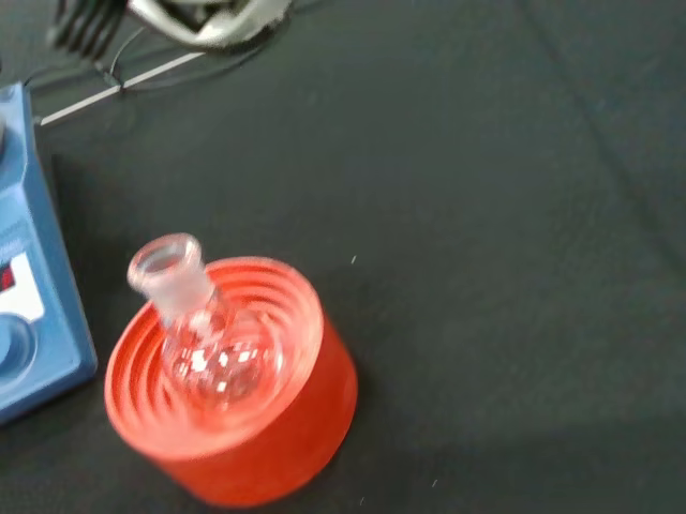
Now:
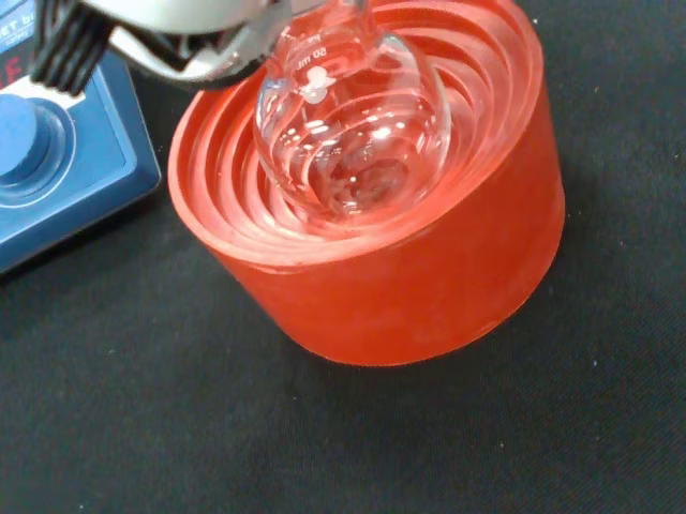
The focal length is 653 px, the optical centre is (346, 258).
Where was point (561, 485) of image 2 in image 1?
out of view
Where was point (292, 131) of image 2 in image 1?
[182, 365]
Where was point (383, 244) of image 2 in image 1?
[229, 446]
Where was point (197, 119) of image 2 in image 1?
[124, 348]
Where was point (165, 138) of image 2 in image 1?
[100, 327]
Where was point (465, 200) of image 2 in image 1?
[274, 420]
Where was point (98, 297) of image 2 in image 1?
[50, 455]
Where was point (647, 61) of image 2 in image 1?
[412, 294]
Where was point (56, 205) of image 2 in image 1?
[21, 391]
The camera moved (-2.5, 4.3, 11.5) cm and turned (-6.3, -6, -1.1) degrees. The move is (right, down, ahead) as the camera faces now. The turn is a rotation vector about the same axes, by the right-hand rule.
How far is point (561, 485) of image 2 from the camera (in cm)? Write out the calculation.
Same point in image 1: out of view, so can't triangulate
Depth ≈ 14.0 cm
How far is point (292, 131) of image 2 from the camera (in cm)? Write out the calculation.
Same point in image 1: (182, 365)
Lens distortion: small
Without the rotation = (182, 365) rotated by (6.3, 6, 1.1) degrees = (253, 288)
Disparity in y = 288 - 131 = 157 px
Pixels from centre = 288 - 258 = 30 px
Depth = (focal length × move down - pixels from centre × move ahead) / disparity = (653 × 4.3 - 30 × 11.5) / 157 = (2807.9 - 345) / 157 = 2462.9 / 157 = 15.7 cm
